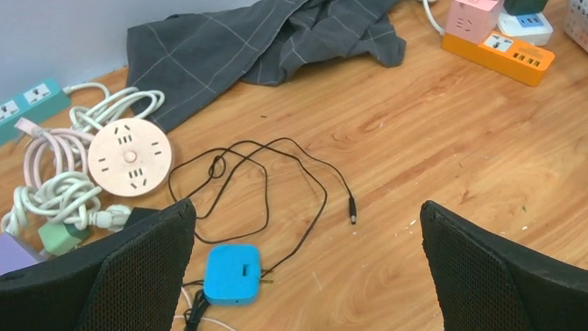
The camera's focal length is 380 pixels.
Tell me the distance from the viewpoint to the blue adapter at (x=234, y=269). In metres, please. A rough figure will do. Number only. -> 0.41
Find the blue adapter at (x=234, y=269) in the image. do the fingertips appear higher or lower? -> higher
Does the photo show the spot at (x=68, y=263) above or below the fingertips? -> below
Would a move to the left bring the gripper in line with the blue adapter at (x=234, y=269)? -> yep
